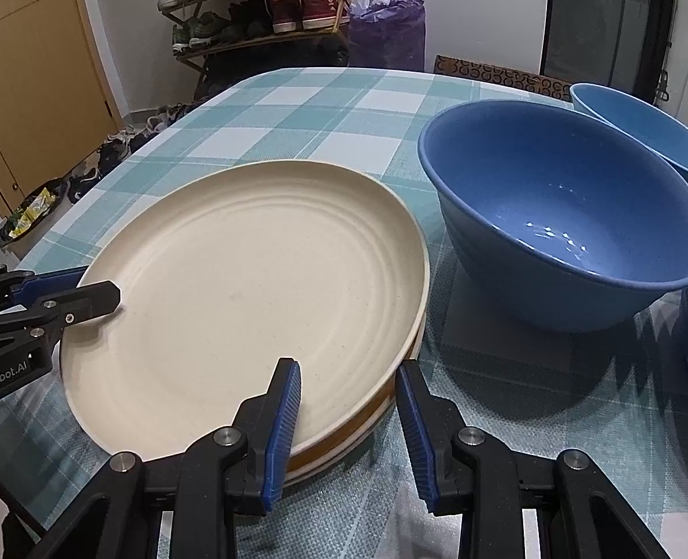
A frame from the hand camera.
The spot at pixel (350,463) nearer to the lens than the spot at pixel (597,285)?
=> No.
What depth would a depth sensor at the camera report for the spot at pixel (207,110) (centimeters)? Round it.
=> 46 centimetres.
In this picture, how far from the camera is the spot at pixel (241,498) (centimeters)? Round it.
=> 6 centimetres.
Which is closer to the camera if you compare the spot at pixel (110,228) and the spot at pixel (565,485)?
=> The spot at pixel (565,485).
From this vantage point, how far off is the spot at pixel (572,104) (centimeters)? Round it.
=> 42 centimetres.
